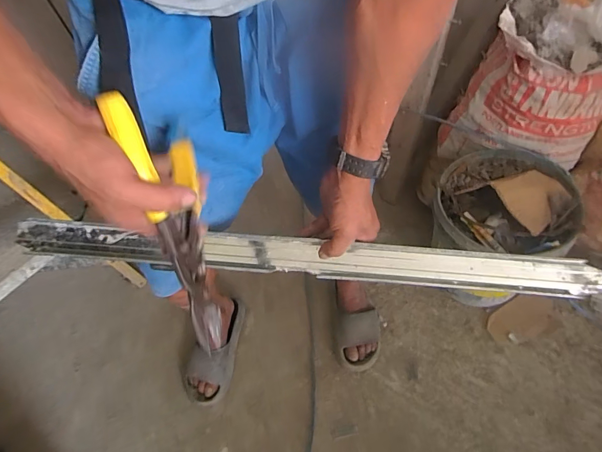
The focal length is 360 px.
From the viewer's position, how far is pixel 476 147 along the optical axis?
894mm

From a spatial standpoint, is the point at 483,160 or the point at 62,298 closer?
the point at 483,160

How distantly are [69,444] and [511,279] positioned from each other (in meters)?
1.056

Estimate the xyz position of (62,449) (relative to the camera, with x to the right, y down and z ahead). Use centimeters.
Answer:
(-56.1, 53.2, 92.5)

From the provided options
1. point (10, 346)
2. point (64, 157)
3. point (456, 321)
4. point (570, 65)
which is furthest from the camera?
point (10, 346)

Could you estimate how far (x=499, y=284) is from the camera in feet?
1.539

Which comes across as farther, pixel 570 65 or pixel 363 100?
pixel 570 65

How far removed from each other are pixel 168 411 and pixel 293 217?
0.655m

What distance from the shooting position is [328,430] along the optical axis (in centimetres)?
85.4

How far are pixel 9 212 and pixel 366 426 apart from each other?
156.9 cm

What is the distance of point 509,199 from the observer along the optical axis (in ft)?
2.359

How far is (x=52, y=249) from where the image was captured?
1.809ft

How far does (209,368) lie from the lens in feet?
3.046

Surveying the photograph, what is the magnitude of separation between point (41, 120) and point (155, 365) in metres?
0.895

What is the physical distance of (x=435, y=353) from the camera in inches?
36.44

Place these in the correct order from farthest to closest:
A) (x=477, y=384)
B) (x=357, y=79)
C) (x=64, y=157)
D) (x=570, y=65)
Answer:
(x=477, y=384), (x=570, y=65), (x=357, y=79), (x=64, y=157)

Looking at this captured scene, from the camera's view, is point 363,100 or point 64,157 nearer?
point 64,157

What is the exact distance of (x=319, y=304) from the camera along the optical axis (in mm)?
1047

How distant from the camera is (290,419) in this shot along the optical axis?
0.887 metres

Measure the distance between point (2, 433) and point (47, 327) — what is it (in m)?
0.274

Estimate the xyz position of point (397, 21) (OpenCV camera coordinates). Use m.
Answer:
(0.086, -0.178, 0.311)

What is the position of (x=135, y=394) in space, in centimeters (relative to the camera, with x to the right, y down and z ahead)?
(-42.5, 43.9, 99.6)

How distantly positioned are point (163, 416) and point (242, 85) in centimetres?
86.1
